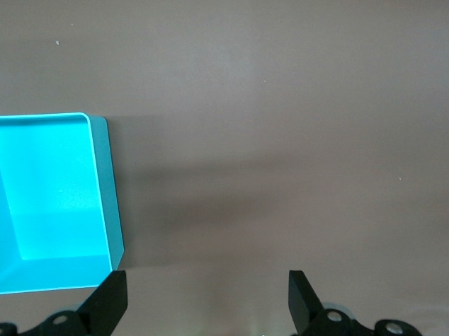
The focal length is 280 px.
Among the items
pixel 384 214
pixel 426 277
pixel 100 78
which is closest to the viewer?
pixel 100 78

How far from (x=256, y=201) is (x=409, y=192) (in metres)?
0.35

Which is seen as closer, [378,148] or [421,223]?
[378,148]

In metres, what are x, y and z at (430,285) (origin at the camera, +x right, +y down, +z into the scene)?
(0.517, 0.296, 0.678)

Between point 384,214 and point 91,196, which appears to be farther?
point 384,214

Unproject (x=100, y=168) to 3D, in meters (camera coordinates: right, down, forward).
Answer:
(-0.220, 0.000, 0.485)

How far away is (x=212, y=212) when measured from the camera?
60.1 centimetres

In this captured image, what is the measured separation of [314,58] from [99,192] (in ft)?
1.56

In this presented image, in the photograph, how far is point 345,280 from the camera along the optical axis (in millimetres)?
661

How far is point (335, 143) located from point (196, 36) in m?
0.36

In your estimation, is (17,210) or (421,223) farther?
(421,223)

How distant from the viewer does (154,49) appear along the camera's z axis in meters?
0.52

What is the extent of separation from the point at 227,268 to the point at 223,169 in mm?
237

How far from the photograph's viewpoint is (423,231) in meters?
0.64

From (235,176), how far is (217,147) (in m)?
0.07

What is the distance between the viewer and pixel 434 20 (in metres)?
0.54

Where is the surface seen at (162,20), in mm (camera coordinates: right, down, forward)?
(-115, -274, 510)

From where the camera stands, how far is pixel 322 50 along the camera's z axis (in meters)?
0.54

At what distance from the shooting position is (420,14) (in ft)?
1.75

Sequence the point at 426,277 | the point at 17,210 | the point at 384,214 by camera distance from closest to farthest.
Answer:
1. the point at 17,210
2. the point at 384,214
3. the point at 426,277

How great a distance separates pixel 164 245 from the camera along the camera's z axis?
613 millimetres

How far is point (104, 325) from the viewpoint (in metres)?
0.12

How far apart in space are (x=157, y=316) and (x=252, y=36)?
66.0 centimetres
